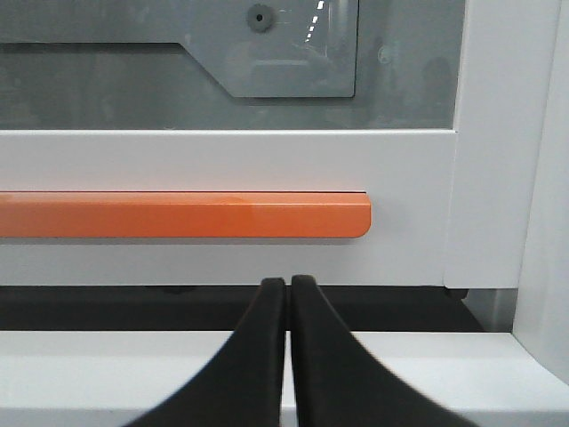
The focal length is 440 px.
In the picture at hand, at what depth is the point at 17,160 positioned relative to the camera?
0.912 ft

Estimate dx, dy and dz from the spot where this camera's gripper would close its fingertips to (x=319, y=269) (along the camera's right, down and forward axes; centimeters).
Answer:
(2.2, 1.7, 16.8)

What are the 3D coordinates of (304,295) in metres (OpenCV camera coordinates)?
(0.004, 0.023, 0.105)

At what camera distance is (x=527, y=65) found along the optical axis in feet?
0.794

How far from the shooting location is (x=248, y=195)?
277 mm

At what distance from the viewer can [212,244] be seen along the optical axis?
0.284 meters

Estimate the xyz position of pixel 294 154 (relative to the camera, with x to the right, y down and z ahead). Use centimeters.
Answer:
(0.6, -2.8, 27.6)

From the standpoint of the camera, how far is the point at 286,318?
0.355 ft

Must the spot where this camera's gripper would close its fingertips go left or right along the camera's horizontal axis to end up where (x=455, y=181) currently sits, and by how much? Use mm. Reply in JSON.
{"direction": "right", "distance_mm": 102}

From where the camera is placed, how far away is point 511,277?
280 mm

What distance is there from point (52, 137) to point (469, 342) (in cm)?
29.6

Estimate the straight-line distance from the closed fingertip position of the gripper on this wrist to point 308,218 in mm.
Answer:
149

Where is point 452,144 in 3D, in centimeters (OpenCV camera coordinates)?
(9.8, -3.2, 26.0)

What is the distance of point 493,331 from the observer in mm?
303

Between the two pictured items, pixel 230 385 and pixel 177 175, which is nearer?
pixel 230 385

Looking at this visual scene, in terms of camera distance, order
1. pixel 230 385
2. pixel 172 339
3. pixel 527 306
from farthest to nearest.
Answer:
pixel 172 339 > pixel 527 306 > pixel 230 385

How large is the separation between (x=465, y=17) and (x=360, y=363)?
8.92 inches

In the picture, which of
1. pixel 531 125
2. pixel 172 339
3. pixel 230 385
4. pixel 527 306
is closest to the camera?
pixel 230 385

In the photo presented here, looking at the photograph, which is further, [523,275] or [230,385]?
[523,275]

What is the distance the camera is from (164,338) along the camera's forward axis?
0.995 ft

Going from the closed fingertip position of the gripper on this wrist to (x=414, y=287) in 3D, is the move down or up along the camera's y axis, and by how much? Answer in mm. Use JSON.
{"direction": "down", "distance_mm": 31}

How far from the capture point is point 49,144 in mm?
274

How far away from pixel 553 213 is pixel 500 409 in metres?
0.111

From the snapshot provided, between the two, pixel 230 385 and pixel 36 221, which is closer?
pixel 230 385

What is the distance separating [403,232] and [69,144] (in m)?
0.215

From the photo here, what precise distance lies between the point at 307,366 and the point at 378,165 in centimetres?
20.2

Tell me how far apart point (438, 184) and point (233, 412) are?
0.232m
